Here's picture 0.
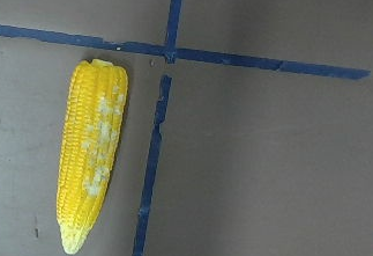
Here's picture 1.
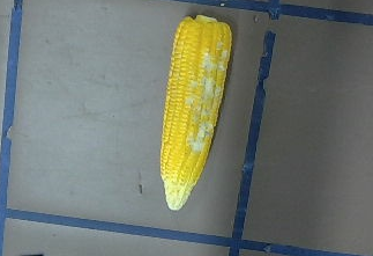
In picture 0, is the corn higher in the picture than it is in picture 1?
No
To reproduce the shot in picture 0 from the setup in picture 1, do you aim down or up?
Up
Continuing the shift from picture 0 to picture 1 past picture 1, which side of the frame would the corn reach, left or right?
Right
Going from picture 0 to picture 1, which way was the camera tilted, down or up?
Down
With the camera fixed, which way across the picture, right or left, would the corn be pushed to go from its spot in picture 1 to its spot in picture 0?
Left
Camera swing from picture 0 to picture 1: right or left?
Left
